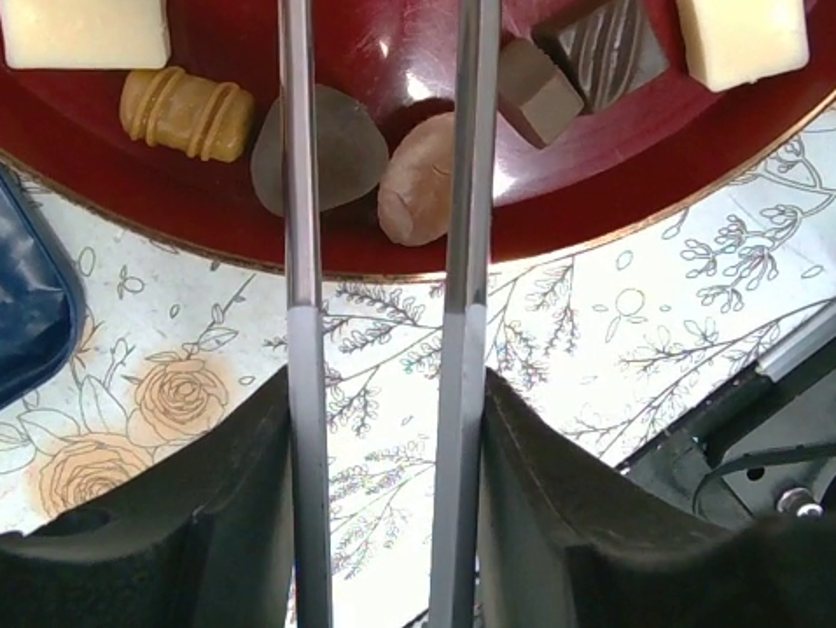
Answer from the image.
Which side of centre, right or left, is the only one the cream square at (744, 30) is absent from? left
From the viewpoint of someone looking out from the camera, is the cream square on their right or left? right
